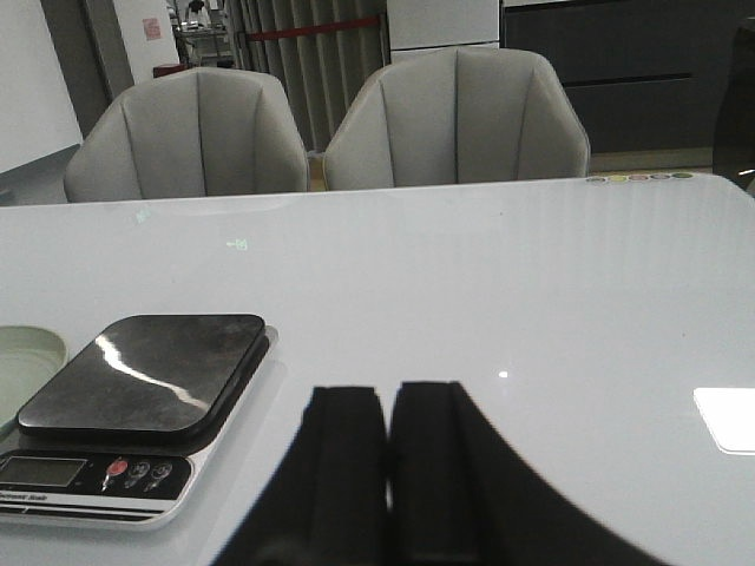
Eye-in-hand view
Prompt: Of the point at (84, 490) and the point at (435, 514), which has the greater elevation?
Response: the point at (435, 514)

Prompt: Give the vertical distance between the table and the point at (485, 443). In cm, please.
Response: 19.4 centimeters

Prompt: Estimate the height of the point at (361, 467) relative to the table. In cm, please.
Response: 19.4 centimeters

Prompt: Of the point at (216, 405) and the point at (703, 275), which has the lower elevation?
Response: the point at (703, 275)

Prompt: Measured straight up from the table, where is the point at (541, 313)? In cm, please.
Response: 0.0 centimeters

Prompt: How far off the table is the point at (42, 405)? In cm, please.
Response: 3.7 centimeters

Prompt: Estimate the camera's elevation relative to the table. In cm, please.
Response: 26.2 centimeters

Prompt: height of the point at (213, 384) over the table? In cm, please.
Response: 3.7 centimeters

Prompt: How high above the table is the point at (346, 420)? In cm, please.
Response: 19.2 centimeters

